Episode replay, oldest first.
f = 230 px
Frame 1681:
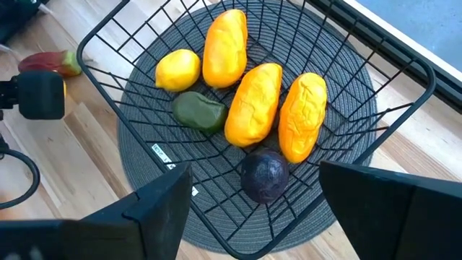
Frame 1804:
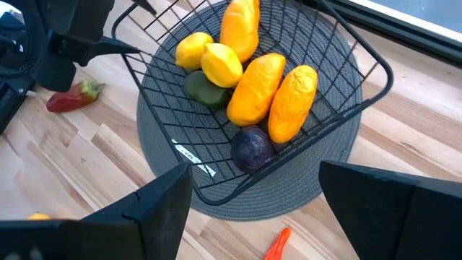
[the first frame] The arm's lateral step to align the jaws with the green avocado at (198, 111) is 5.6 cm to the left.
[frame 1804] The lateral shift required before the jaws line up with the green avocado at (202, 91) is 5.9 cm to the left.
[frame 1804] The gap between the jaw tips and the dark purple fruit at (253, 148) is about 20.2 cm.
